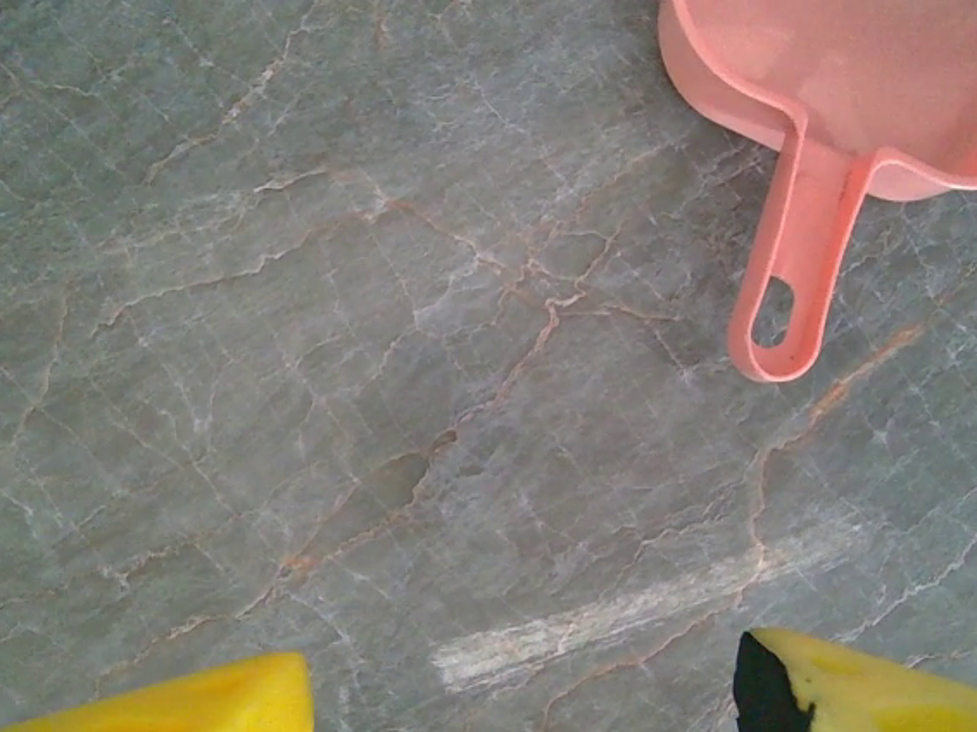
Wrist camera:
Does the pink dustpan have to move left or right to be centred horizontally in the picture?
left
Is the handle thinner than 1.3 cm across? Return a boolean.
false
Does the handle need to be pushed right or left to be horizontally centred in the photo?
left
